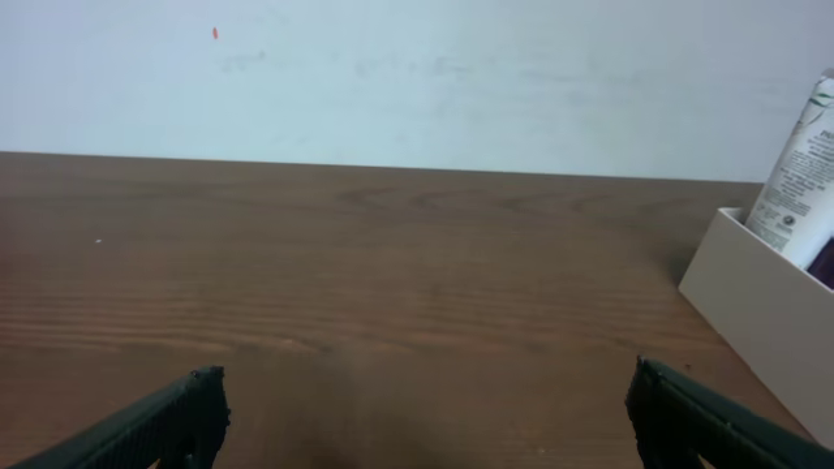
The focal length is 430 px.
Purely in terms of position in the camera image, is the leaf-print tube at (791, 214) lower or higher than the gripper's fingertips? higher
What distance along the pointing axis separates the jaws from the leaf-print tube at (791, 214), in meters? 0.217
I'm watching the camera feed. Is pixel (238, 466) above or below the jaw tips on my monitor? below
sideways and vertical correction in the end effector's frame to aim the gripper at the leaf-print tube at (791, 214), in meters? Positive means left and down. [-0.277, 0.051]
